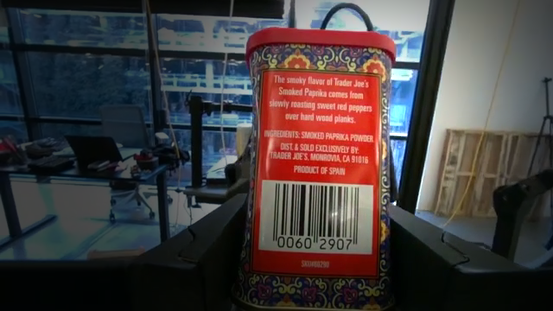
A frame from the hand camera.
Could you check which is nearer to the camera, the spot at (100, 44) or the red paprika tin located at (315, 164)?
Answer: the red paprika tin located at (315, 164)
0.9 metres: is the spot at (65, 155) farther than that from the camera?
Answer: yes
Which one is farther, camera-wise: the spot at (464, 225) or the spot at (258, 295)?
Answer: the spot at (464, 225)
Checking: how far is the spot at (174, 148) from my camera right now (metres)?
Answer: 2.38 metres
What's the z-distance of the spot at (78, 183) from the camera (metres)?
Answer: 3.59 metres
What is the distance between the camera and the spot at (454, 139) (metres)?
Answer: 3.20 metres
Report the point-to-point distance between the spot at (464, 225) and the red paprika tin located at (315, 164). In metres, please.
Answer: 3.89 metres
